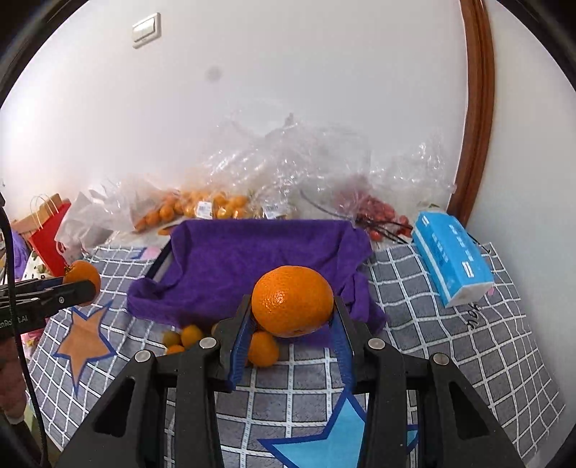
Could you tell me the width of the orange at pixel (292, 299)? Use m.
0.037 m.
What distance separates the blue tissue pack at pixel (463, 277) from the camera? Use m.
0.228 m.
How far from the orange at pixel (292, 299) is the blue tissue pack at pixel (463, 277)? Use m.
0.264 m.
